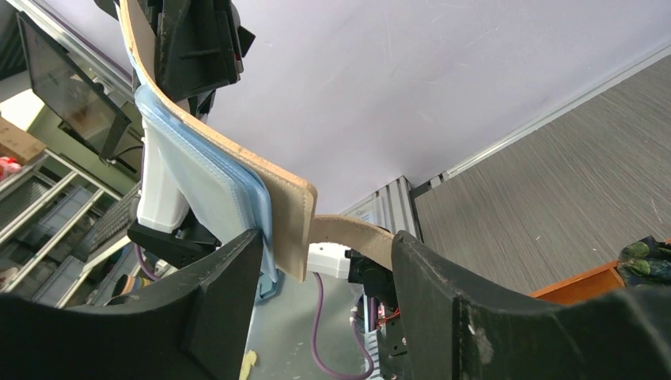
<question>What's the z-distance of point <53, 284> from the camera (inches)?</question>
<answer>123.8</answer>
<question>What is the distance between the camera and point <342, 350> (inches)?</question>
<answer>23.2</answer>
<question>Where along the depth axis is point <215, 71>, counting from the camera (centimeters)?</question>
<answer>24.4</answer>
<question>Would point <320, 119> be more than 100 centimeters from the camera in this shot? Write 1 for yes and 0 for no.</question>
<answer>0</answer>
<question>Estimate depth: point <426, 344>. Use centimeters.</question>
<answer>9.7</answer>
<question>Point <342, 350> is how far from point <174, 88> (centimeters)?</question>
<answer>52.8</answer>
